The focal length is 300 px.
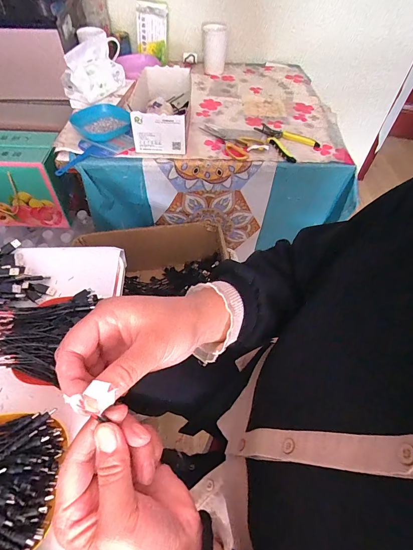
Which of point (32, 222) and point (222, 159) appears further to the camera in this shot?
point (32, 222)

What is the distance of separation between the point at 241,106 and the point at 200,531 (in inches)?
37.14

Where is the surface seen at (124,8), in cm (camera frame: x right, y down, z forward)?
(-23.9, -77.5, 88.3)

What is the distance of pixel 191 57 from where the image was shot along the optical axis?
0.994m

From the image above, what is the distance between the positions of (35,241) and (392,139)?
1748mm

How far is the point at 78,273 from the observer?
1.790ft

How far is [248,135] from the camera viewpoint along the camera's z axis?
0.788 meters

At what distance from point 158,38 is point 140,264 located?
2.308 feet

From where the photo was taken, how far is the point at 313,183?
78.3 cm

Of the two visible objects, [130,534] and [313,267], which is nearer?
[130,534]

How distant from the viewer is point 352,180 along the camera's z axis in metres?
0.771

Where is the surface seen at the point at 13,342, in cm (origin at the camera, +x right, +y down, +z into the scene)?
(-25.4, 8.9, 40.0)

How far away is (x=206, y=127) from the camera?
80.1cm

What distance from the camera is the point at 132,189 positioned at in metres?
0.785

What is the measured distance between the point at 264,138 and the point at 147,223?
401 millimetres

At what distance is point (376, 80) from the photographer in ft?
3.511

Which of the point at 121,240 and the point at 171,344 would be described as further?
the point at 121,240

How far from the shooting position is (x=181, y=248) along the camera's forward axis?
0.927 m

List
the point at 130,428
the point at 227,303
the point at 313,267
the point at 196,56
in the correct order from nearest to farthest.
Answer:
the point at 130,428, the point at 227,303, the point at 313,267, the point at 196,56

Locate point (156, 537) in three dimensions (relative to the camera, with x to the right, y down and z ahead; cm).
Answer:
(-3.0, 15.7, 18.2)

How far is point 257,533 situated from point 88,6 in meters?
1.230

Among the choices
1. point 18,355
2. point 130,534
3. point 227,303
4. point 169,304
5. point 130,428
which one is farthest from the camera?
point 18,355

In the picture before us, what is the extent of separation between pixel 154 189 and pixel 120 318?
596mm
